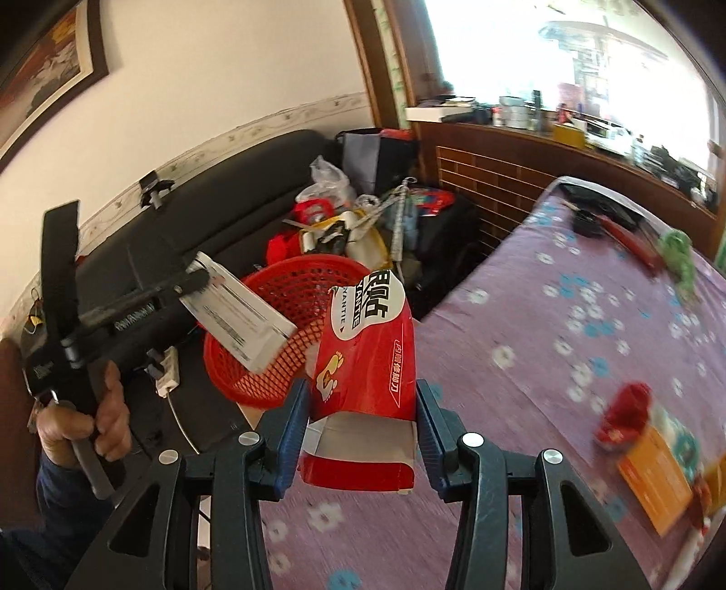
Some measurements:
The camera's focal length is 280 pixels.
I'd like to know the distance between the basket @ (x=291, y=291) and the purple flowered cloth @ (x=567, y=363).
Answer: 34.8 cm.
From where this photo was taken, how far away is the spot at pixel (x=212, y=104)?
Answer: 85.5 cm.
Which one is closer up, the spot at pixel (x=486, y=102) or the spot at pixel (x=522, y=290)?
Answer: The spot at pixel (x=522, y=290).
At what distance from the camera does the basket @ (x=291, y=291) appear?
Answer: 37.4 cm.
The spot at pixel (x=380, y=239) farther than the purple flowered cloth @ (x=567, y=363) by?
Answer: 61.2 cm.
